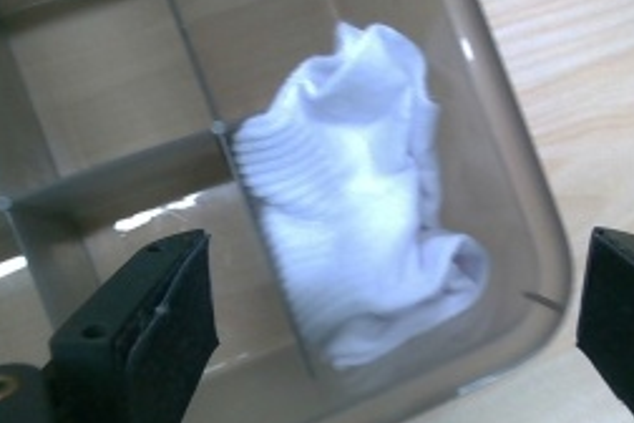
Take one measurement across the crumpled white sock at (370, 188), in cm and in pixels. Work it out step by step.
True span: about 5.3 cm
Opposite edges: (261, 223), (436, 168)
Span in the image = sqrt((436 - 261)^2 + (223 - 168)^2) = 183 px
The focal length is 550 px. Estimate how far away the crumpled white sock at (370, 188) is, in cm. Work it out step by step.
Depth = focal length * true span / span in the image = 550 * 5.3 / 183 = 15.9 cm
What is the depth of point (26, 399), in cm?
6.1
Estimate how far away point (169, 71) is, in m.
0.197
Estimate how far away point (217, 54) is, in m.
0.199
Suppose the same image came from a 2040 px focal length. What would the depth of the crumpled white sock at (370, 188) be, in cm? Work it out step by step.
Depth = focal length * true span / span in the image = 2040 * 5.3 / 183 = 59.1 cm
